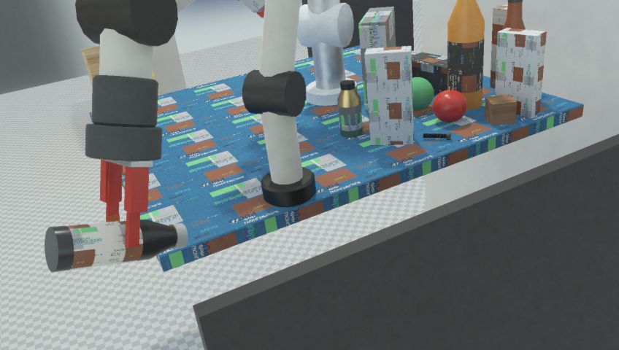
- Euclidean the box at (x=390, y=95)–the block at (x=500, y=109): 240 mm
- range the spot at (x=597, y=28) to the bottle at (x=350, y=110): 692 mm
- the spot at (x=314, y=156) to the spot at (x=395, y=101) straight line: 190 mm
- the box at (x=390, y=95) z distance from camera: 1038 mm
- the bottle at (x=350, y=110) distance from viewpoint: 1115 mm
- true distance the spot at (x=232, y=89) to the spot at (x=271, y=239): 869 mm
